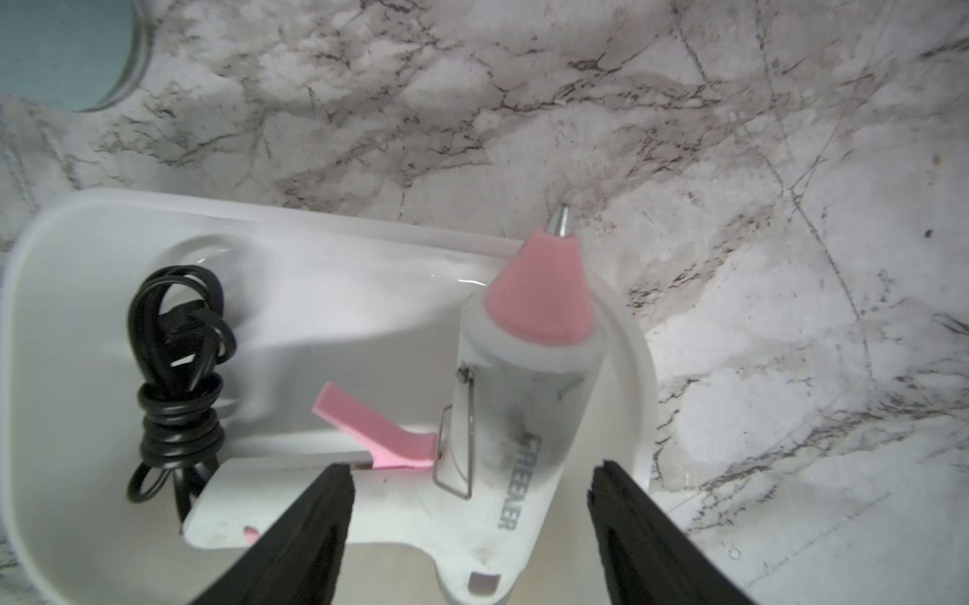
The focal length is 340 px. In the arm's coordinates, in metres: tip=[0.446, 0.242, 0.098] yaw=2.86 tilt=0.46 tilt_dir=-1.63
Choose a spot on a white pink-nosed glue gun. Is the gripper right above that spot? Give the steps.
White pink-nosed glue gun: pixel (455, 492)
Where the gripper would land: (476, 472)
Offset right in the picture ≈ -0.007 m
Offset up in the picture ≈ -0.010 m
Picture right, in the arm's axes = (cos(yaw), sin(yaw)) = (cos(2.86), sin(2.86)) = (-0.961, 0.278)
Picture up, in the arm's axes = (-sin(yaw), cos(yaw)) = (-0.278, -0.961)
Move = offset right × picture right + offset up × picture up = -0.007 × (-0.961, 0.278) + (-0.010) × (-0.278, -0.961) = (0.010, 0.008) m
New position = tip + move = (0.446, 0.242) + (0.010, 0.008) = (0.456, 0.250) m
Length of the move = √(0.010² + 0.008²) = 0.013 m
Lined up (within 0.02 m)? 0.013 < 0.02, so yes
